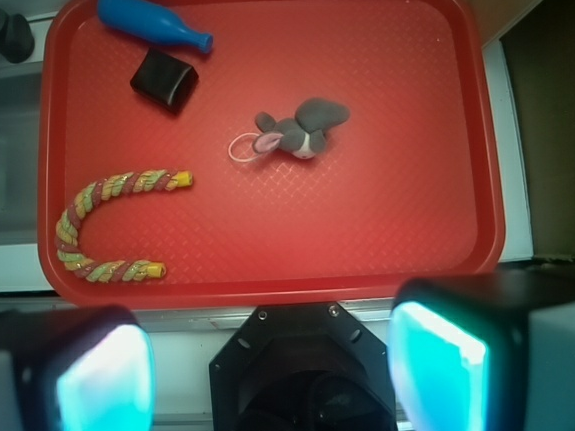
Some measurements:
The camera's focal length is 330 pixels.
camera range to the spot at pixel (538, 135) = 11.7 inches
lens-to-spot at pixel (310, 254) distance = 11.6 inches
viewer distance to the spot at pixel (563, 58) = 10.0 inches
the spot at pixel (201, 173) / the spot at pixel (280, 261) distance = 4.2 inches
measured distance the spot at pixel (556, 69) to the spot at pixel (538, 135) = 2.4 inches
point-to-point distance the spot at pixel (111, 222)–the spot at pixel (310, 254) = 7.1 inches
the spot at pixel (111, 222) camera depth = 11.4 inches
